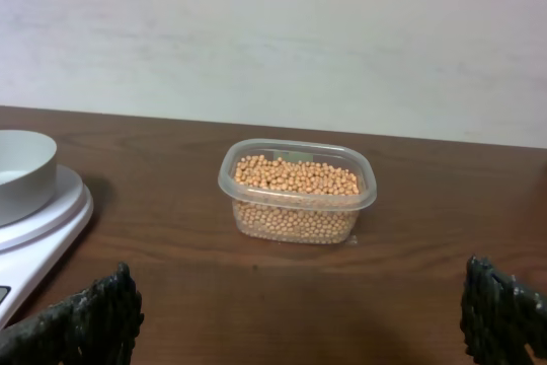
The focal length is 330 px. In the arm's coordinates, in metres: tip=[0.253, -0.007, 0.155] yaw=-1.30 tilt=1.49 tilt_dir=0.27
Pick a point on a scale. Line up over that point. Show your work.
Scale: at (18, 248)
Where the gripper would land: below the image
Error right in the image ~ -0.234 m
Error up in the image ~ 0.152 m
Image right, in the arm's axes = (cos(yaw), sin(yaw)) = (cos(-1.30), sin(-1.30)) = (0.267, -0.964)
Image up, in the arm's axes = (-sin(yaw), cos(yaw)) = (0.964, 0.267)
Move = error right * image right + error up * image up = -0.234 * (0.267, -0.964) + 0.152 * (0.964, 0.267) = (0.084, 0.266) m
Goal = tip + move = (0.253, -0.007) + (0.084, 0.266) = (0.337, 0.259) m
Distance to move = sqrt(0.084**2 + 0.266**2) = 0.279 m
Lined up before the move (within 0.02 m)? 0.279 >= 0.02, so no
